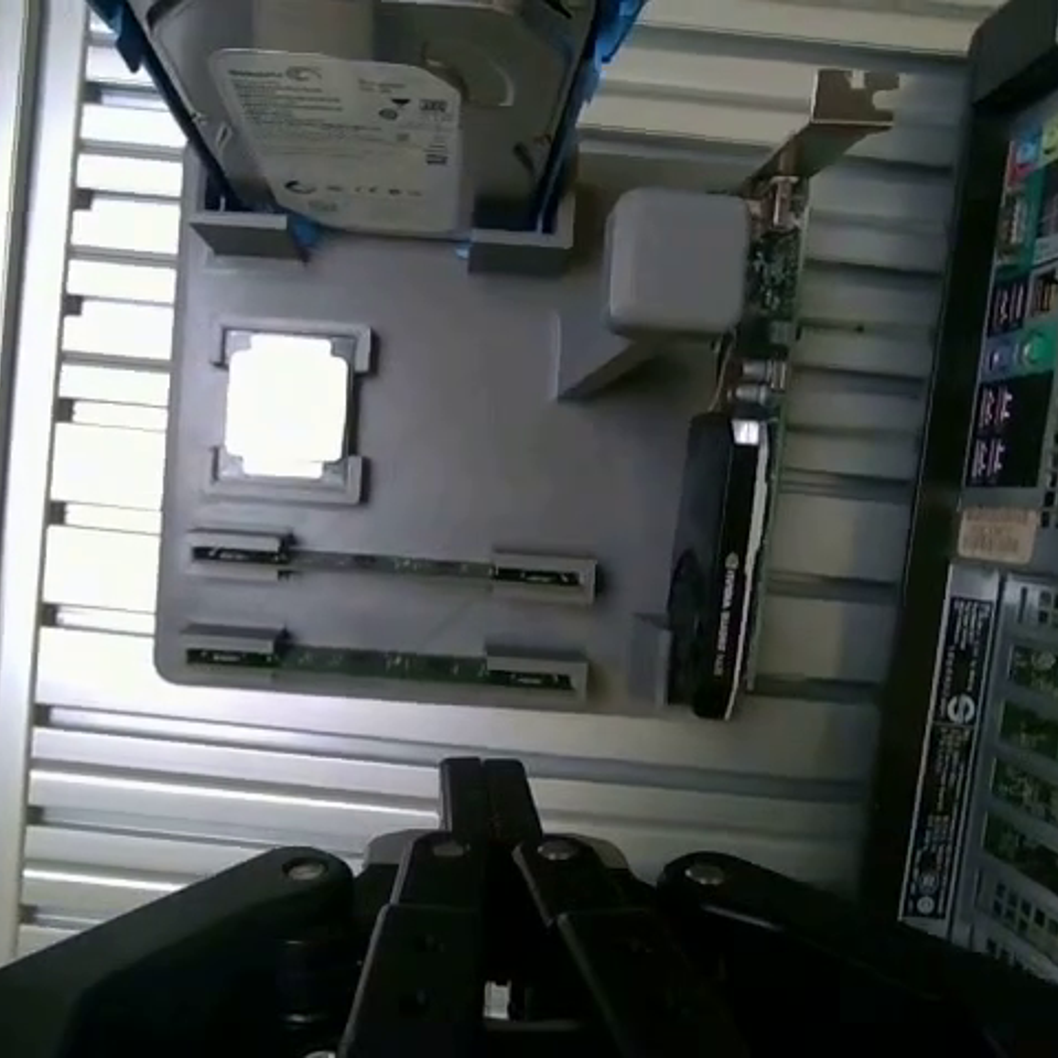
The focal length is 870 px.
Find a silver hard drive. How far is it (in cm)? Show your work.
Pixel: (375, 113)
Endpoints: (190, 119), (571, 119)
Apparent size = 571 − 190 = 381 px
Physical size ≈ 10.2 cm
Distance = focal length × physical size / apparent size = 870 × 10.2 / 381 = 23.3 cm
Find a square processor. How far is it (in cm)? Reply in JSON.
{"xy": [289, 406], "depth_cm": 30.9}
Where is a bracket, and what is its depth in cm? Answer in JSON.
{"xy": [785, 155], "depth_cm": 22.3}
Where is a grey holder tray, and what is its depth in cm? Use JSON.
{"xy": [439, 441], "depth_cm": 32.1}
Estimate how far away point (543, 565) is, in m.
0.30
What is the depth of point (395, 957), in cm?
8.2
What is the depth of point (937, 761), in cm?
31.2
